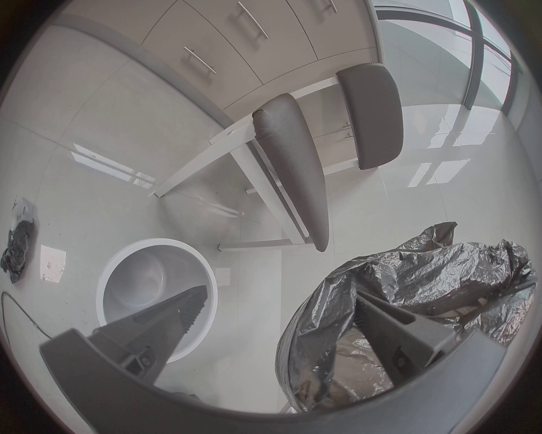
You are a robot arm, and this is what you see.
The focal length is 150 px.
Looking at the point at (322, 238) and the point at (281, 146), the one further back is the point at (322, 238).
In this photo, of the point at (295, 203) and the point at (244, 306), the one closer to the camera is the point at (295, 203).
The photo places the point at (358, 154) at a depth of 50.8 centimetres.
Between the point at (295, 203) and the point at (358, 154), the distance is 45.2 centimetres.
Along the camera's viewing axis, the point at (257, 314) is 77.0 centimetres out.
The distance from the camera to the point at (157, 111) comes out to 38.7 centimetres.
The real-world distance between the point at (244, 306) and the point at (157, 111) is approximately 97.2 centimetres.
